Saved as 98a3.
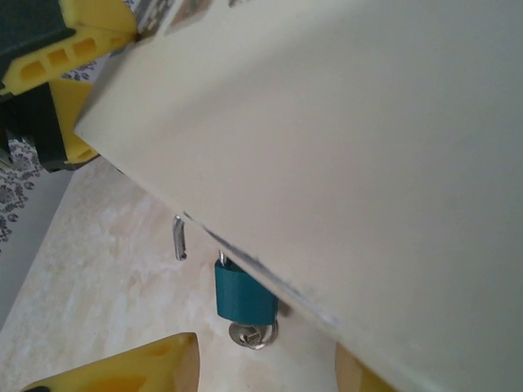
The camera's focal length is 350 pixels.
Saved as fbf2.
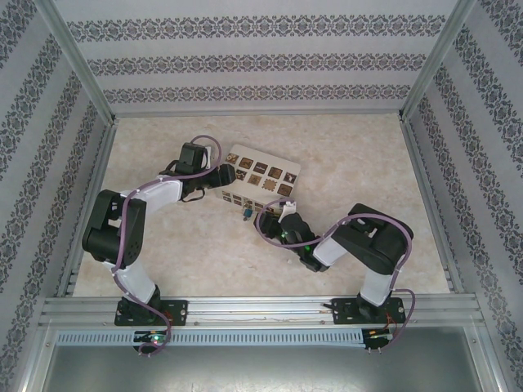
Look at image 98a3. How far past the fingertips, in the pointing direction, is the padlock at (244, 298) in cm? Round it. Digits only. 3
